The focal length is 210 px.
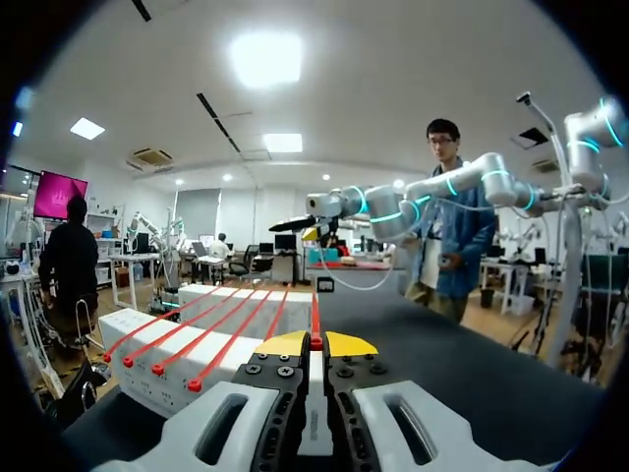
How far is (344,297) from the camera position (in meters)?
0.821

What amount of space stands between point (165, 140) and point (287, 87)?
2243 mm

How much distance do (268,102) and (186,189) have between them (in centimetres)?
445.0

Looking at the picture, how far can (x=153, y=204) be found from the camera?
4227 millimetres

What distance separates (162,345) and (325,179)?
488.9cm

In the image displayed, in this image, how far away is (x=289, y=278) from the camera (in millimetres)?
5079

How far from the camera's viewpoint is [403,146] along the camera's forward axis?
307.4cm

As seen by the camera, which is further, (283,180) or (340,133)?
(283,180)

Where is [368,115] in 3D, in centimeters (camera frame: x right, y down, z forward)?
(64.1, -167.6, 230.9)

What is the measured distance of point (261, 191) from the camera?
5.323 m

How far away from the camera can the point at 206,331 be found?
179mm

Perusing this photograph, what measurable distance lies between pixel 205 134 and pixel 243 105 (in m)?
0.958

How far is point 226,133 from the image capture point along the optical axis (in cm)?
263.4

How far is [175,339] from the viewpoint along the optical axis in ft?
0.492

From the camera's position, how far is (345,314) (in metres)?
0.608

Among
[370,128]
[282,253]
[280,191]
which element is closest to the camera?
[370,128]

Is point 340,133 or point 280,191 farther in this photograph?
point 280,191

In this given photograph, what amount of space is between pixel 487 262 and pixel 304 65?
3.694m

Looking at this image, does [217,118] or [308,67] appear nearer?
[308,67]

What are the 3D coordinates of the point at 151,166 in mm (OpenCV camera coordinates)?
(-3583, -1642, 3157)

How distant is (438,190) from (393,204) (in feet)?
1.230

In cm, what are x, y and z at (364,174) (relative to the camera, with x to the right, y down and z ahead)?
(99.0, -151.5, 434.7)

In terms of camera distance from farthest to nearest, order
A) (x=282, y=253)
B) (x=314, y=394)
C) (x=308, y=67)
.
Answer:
(x=282, y=253), (x=308, y=67), (x=314, y=394)
